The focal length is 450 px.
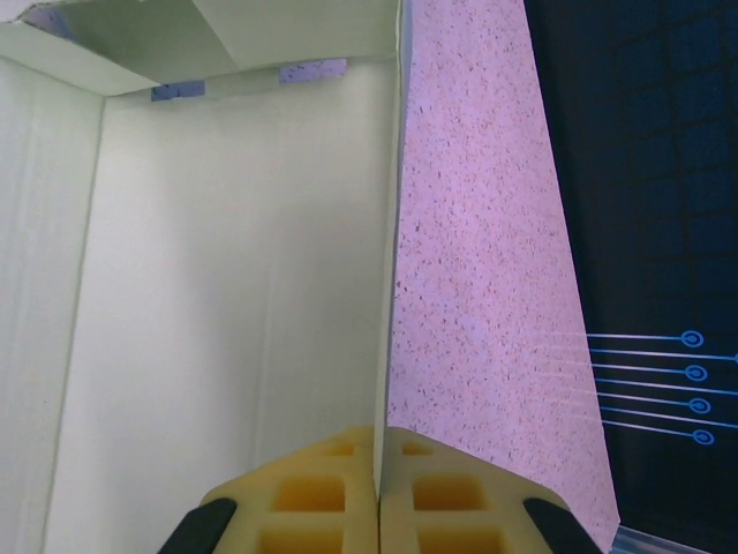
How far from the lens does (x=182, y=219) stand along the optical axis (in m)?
0.147

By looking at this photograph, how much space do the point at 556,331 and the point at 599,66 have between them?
9.08 inches

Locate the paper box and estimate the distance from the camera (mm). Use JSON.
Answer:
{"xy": [231, 289], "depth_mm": 143}

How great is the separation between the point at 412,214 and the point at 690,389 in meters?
0.367

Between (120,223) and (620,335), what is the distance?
0.465 m

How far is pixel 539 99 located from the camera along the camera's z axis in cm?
38.9

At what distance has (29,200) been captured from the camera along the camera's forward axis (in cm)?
13.4

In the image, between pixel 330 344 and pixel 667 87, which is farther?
pixel 667 87

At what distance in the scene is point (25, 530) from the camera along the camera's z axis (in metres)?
0.137

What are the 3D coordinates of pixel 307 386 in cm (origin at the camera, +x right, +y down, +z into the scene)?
(-1.9, 3.1, 13.3)

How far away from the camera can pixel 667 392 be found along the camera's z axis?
0.452 metres

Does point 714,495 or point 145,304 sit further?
point 714,495

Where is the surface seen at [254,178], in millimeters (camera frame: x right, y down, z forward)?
(-37, -33, 143)

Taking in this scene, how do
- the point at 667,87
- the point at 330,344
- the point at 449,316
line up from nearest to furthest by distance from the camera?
the point at 330,344
the point at 449,316
the point at 667,87

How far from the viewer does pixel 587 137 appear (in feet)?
1.338

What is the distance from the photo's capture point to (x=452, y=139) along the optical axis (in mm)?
291

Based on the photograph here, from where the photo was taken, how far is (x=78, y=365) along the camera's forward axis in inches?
5.82

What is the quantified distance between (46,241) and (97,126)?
0.043 metres
